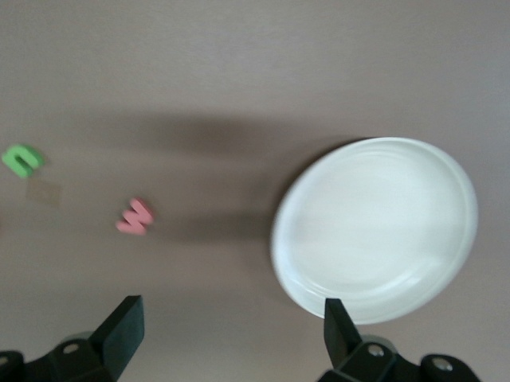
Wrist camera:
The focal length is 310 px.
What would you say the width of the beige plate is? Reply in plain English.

To fit around the beige plate, the fingers should spread 0.202 m.

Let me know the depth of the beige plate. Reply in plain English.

The beige plate is at a depth of 0.314 m.

